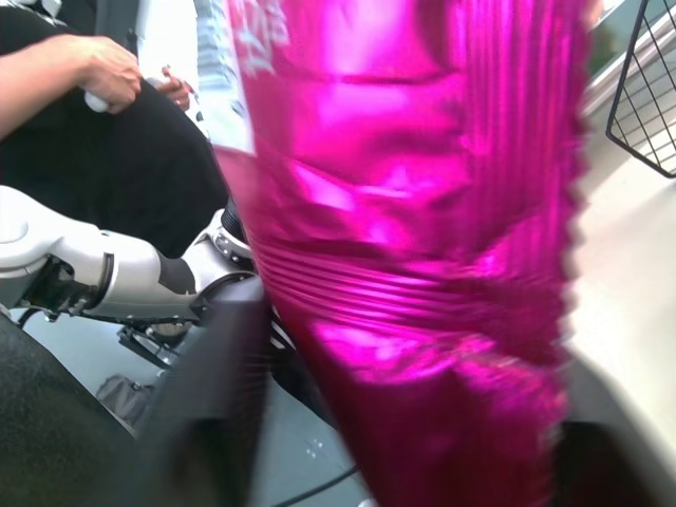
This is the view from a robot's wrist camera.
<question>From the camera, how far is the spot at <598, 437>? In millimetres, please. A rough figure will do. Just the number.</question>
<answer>61</answer>
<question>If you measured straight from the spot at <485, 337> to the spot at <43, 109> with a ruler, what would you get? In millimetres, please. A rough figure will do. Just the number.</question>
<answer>772</answer>
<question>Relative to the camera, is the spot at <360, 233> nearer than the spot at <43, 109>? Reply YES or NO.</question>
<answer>YES</answer>
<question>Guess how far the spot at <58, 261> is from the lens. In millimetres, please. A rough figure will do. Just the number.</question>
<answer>273</answer>
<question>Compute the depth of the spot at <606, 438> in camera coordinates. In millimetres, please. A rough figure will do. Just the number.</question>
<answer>60</answer>
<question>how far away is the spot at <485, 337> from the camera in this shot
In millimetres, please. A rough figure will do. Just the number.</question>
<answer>63</answer>
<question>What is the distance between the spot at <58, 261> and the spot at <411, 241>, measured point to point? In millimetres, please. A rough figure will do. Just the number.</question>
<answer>289</answer>
